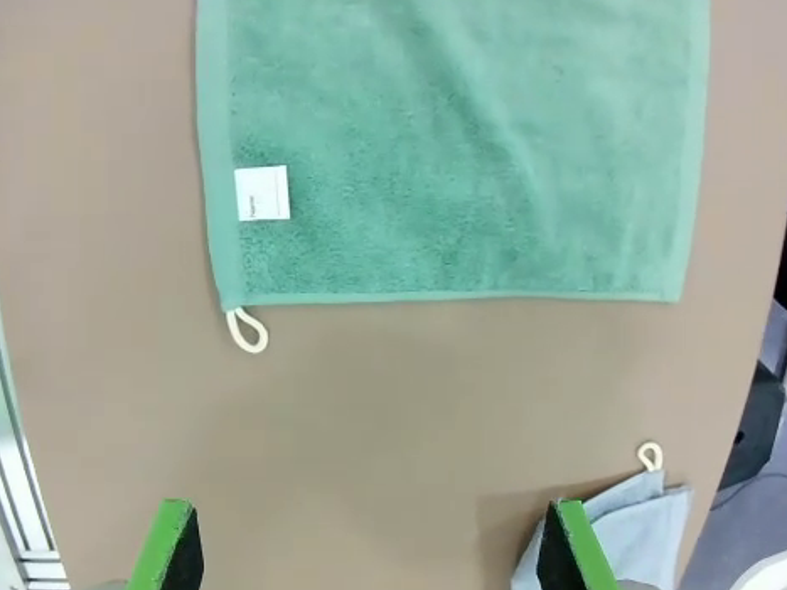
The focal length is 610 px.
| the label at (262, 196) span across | 0.03m |
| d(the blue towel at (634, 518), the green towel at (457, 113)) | 0.37m |
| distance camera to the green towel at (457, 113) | 0.34m |
